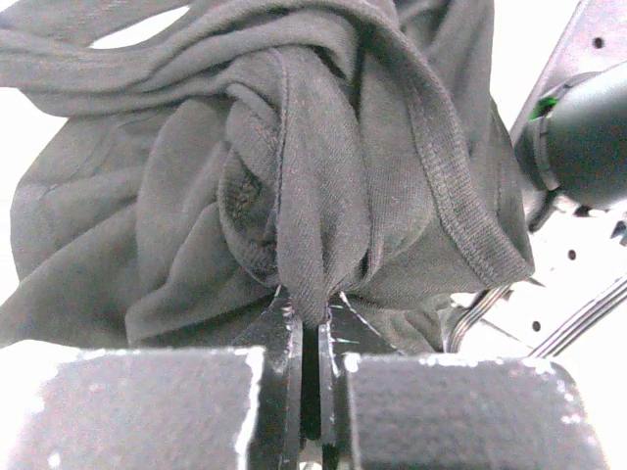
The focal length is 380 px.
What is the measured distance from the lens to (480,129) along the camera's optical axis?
15.4 cm

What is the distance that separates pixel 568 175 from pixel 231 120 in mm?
150

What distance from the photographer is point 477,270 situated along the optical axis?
0.481ft

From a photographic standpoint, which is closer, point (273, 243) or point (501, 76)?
point (273, 243)

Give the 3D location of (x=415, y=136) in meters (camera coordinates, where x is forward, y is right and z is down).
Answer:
(0.137, 0.036, -0.036)

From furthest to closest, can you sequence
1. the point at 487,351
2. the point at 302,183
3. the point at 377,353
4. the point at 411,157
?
the point at 487,351 > the point at 411,157 > the point at 302,183 > the point at 377,353

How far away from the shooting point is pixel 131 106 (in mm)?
152

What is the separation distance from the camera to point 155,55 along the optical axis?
146 millimetres

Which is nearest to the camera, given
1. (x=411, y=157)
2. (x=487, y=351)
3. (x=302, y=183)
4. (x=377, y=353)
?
(x=377, y=353)

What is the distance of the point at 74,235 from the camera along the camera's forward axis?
0.15 metres

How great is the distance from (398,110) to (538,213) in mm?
100

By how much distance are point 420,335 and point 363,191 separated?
76 mm

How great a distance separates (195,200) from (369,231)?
6.6 cm

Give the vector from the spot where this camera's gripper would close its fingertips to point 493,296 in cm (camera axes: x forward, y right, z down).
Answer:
(3.4, 8.7, 1.0)

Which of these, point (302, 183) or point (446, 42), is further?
point (446, 42)

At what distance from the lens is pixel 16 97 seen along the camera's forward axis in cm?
15.4

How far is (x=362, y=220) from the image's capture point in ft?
0.40

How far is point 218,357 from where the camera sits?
1.36 inches

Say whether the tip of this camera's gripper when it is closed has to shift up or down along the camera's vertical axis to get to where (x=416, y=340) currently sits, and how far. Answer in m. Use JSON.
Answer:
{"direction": "down", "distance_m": 0.026}

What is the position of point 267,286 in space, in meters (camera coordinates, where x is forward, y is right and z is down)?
(0.133, -0.017, 0.017)

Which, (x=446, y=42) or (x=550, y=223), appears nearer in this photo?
(x=446, y=42)

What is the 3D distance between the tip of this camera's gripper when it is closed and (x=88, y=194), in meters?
0.10

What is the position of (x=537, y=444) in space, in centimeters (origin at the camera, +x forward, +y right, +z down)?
(3.0, 1.7, 1.6)

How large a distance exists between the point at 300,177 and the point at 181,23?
0.301 feet

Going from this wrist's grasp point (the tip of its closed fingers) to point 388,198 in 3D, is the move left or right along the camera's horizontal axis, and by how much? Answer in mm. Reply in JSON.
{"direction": "right", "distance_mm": 26}

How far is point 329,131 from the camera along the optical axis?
0.410ft

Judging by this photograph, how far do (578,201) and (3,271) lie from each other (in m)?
0.26
